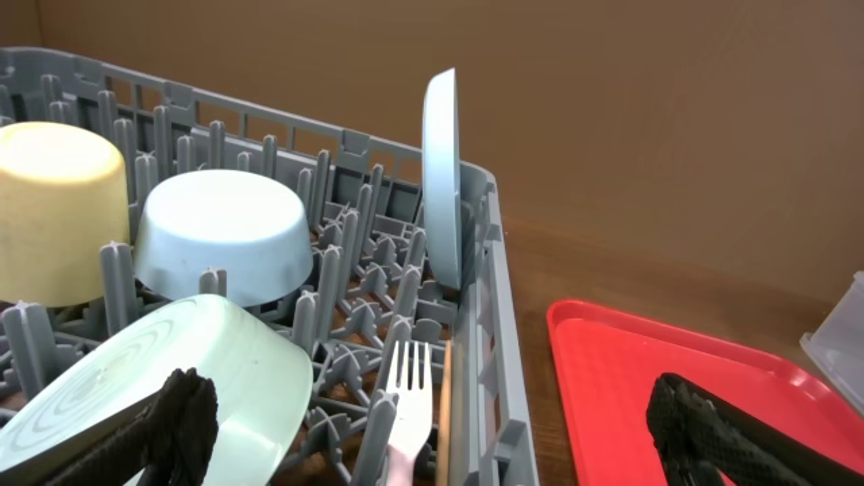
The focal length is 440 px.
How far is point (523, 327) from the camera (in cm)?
41.4
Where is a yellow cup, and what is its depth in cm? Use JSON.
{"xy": [64, 207], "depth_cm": 22.1}
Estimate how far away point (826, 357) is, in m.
0.485
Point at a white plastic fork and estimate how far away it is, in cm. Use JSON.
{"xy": [412, 424], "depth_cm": 21.5}
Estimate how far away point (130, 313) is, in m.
0.251
